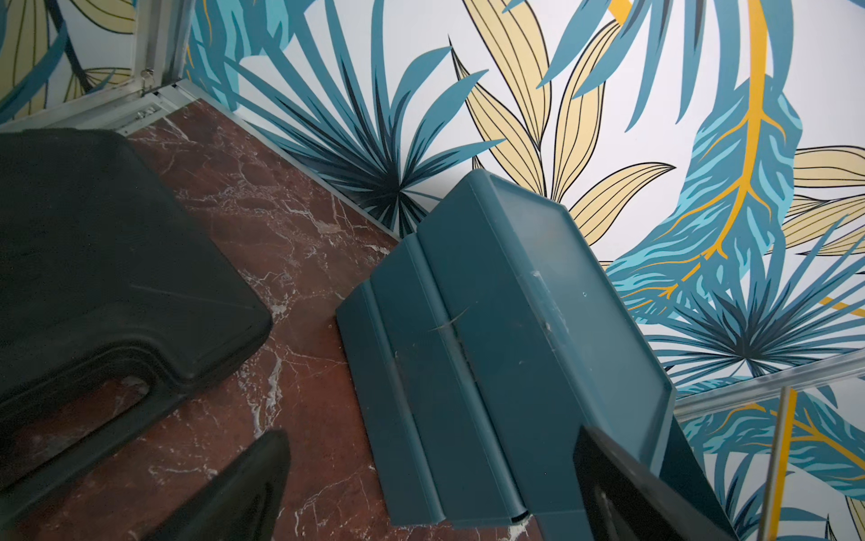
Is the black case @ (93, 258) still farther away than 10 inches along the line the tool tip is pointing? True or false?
False
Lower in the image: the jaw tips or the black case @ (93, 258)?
The jaw tips are lower in the image.
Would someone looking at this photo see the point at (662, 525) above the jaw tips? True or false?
False.
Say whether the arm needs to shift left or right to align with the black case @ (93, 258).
From what I can see, left.
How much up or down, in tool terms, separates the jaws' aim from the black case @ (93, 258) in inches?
Should be 0.5 inches up.
